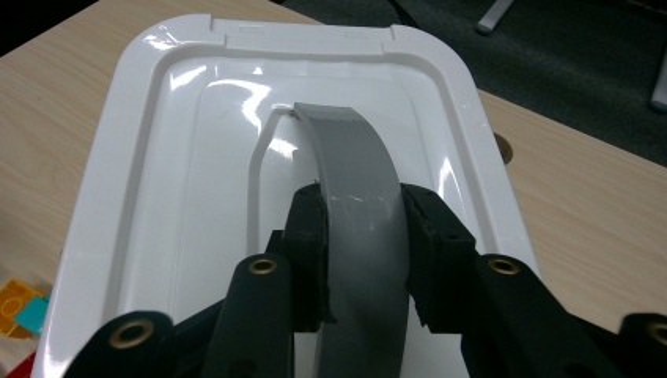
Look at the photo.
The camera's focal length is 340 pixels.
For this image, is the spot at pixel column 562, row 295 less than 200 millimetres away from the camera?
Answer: No
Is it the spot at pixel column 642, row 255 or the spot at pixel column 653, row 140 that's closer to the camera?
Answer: The spot at pixel column 642, row 255
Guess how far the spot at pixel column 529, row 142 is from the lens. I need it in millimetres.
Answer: 394 millimetres
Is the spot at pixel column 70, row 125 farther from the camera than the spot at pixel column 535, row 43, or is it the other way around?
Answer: The spot at pixel column 535, row 43
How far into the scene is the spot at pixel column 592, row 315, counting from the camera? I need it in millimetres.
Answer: 297 millimetres
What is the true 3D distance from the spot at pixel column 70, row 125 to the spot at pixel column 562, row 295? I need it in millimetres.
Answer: 516 millimetres
